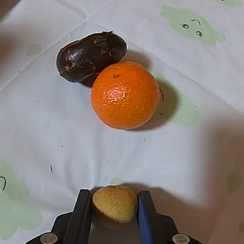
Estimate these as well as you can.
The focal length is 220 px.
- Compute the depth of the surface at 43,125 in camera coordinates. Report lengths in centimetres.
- 13.5 cm
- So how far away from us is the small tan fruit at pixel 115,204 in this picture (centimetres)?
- 10.5 cm
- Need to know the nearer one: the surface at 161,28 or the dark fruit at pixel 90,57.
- the dark fruit at pixel 90,57
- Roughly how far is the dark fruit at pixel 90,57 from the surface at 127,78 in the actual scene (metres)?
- 0.027 m
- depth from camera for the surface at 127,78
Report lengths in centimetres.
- 11.8 cm
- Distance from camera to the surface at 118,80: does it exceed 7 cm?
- yes
